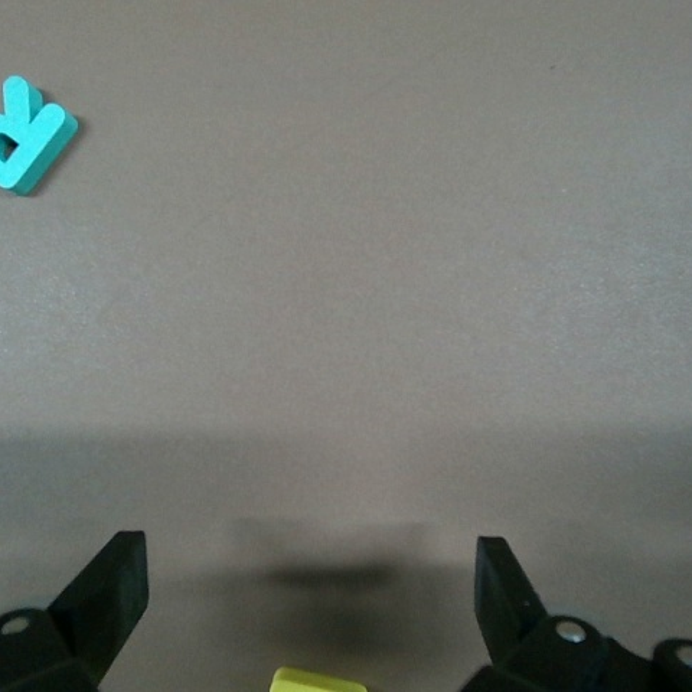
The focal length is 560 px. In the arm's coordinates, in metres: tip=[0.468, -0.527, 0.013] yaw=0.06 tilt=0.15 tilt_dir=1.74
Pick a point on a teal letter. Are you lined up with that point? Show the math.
Teal letter: at (41, 130)
Where the gripper would land: (317, 544)
Error right in the picture ≈ -0.091 m
Error up in the picture ≈ 0.140 m
Picture right, in the arm's axes = (cos(yaw), sin(yaw)) = (cos(0.06), sin(0.06)) = (0.998, 0.060)
Picture up, in the arm's axes = (-sin(yaw), cos(yaw)) = (-0.060, 0.998)
Move = error right × picture right + error up × picture up = -0.091 × (0.998, 0.060) + 0.140 × (-0.060, 0.998) = (-0.099, 0.134) m
New position = tip + move = (0.468, -0.527) + (-0.099, 0.134) = (0.369, -0.393) m
Length of the move = √((-0.099)² + 0.134²) = 0.167 m
Lined up (within 0.02 m)? 0.167 ≥ 0.02, so no
